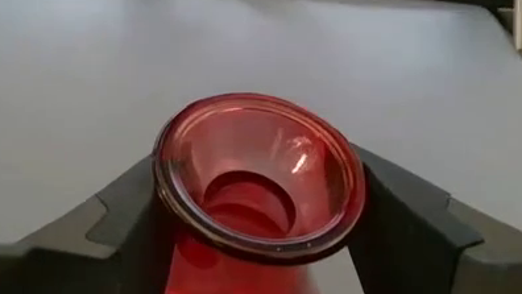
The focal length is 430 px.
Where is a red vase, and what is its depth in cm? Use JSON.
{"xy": [260, 173], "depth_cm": 9.8}
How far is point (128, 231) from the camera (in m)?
0.061
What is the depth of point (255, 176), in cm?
9.8
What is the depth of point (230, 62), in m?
0.326
